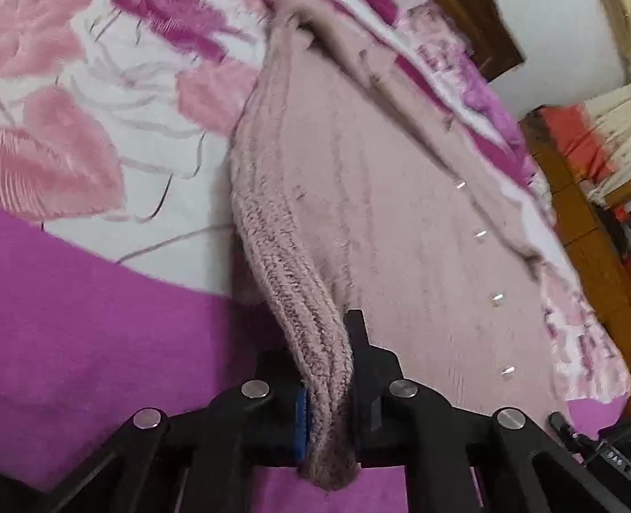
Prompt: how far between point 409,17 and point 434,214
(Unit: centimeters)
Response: 139.1 cm

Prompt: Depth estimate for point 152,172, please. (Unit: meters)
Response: 0.104 m

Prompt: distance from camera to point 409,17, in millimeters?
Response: 1189 mm

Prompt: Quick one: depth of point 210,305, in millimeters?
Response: 105 mm

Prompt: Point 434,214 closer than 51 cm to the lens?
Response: Yes

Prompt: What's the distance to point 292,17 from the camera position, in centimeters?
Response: 21.0 cm

